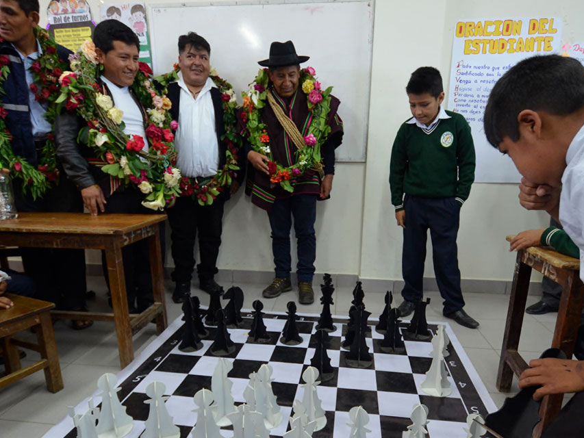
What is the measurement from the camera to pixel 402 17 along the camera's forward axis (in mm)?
2385

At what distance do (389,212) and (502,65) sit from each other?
1.25 metres

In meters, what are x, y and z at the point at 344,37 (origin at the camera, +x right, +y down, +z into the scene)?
(0.36, -1.26, 2.51)

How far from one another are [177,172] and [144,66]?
739 millimetres

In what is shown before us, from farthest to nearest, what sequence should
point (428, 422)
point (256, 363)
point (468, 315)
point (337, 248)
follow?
1. point (337, 248)
2. point (468, 315)
3. point (256, 363)
4. point (428, 422)

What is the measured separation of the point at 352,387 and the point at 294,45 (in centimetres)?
223

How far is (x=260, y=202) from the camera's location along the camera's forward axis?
253cm

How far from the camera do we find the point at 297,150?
244 cm

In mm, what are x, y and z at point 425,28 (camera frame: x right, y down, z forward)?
(882, -1258, 2380)

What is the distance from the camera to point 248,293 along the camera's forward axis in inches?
108

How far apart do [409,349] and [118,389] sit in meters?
1.37

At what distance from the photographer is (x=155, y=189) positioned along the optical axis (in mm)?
2191

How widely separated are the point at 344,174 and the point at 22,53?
6.90 ft

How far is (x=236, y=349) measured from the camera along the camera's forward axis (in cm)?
188

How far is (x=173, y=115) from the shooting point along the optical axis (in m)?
2.43

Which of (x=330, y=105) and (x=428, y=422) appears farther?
(x=330, y=105)

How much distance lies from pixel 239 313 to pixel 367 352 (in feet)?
2.46

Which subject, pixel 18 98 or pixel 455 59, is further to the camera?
pixel 455 59

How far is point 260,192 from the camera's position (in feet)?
8.30

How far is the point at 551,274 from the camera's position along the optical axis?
129cm

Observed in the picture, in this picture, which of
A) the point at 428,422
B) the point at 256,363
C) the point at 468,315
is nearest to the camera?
the point at 428,422

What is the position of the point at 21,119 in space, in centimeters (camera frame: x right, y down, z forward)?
(-150, -55, 202)
